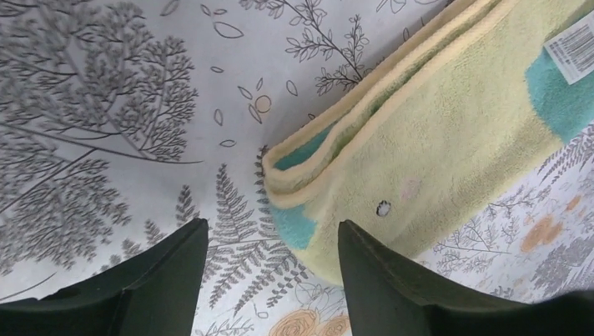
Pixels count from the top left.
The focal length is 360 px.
**What's the distance from my viewpoint to the surface at (410, 165)?**
19.2 centimetres

**Would you say the surface at (266, 278) sits under 13 centimetres away from the camera?**
No

**Is the surface at (282, 3) farther from the camera than the surface at (586, 285)?**
No

**Depth order question: does the surface at (464, 186) come after the surface at (105, 77) going away from the camera?**
Yes

**Depth to the surface at (93, 8), please.**
10.4 centimetres

